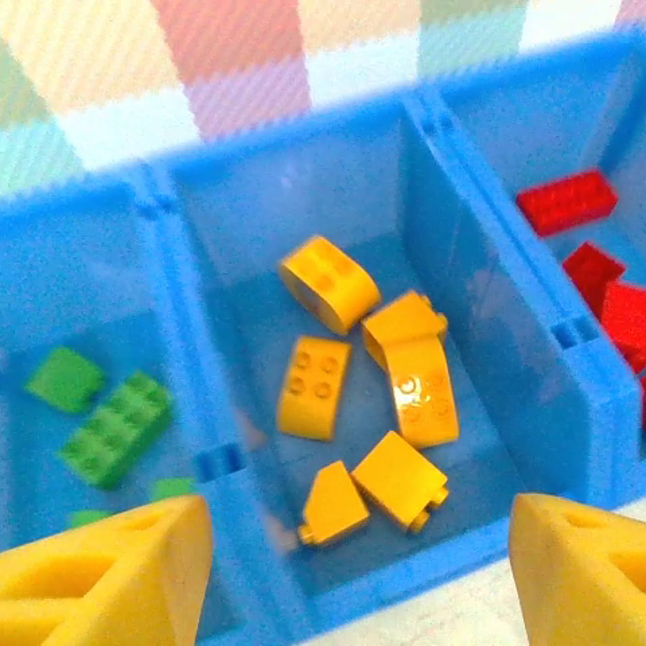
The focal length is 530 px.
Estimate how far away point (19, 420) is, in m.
0.322
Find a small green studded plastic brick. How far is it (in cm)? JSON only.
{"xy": [67, 382], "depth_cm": 31.1}
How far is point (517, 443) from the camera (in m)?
0.287
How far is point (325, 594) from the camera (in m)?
0.224
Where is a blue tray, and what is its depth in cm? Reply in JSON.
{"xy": [121, 252], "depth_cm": 29.8}
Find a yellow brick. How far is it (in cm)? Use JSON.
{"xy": [310, 397], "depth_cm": 30.3}
